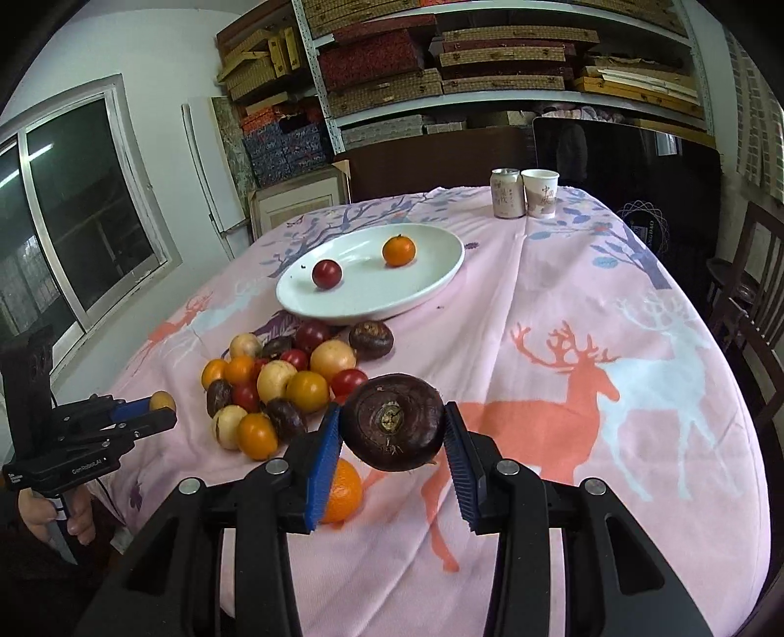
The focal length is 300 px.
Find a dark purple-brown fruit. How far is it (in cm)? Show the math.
Pixel: (390, 419)
Edges: (389, 374), (393, 471)
Apparent size = sqrt((393 - 389)^2 + (471 - 374)^2) = 97 px
Real size ≈ 3.8 cm
Distance = focal length * real size / apparent size = 300 * 3.8 / 97 = 11.8 cm
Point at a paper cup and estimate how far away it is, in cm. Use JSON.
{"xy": [540, 184], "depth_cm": 44.1}
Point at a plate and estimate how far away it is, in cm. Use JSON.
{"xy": [374, 290], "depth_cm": 38.5}
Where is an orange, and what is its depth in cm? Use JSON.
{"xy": [347, 483], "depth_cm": 16.2}
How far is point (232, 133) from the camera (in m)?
1.297
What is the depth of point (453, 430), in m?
0.100
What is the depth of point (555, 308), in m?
0.283
